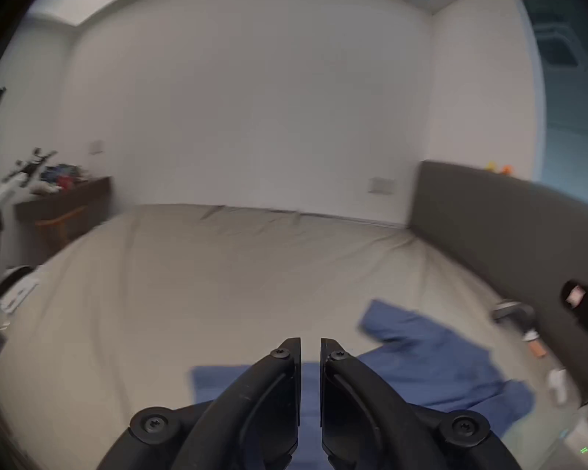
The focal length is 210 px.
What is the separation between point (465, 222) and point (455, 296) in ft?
1.483

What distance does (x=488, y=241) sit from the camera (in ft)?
2.112

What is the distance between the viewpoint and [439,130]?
3.430 ft

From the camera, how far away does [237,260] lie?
0.748 meters

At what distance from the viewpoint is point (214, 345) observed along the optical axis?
1.274 ft

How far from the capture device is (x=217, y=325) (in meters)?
0.442

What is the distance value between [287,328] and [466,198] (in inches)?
39.91

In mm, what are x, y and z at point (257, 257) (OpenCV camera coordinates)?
(-139, 82, 784)

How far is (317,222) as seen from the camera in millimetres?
1241

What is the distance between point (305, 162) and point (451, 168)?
0.866 metres

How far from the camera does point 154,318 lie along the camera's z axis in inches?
16.77

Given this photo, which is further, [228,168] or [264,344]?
[228,168]

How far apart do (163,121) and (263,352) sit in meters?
1.478

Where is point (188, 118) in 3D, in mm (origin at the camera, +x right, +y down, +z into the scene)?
(-687, -751, 1119)

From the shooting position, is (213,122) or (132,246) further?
(213,122)

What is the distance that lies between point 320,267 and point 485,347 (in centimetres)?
60.8

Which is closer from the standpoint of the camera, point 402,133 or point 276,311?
point 276,311

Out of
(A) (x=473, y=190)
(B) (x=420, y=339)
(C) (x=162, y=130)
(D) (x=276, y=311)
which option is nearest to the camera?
(B) (x=420, y=339)

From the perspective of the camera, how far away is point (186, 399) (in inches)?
10.19

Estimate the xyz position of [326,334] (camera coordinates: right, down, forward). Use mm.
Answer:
(74, 230, 445)

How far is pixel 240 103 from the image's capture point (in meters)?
1.105

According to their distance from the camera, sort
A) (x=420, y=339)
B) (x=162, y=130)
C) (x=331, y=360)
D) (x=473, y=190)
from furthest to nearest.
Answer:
(x=162, y=130) > (x=473, y=190) > (x=420, y=339) > (x=331, y=360)

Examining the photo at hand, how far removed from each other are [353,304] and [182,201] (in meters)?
1.285
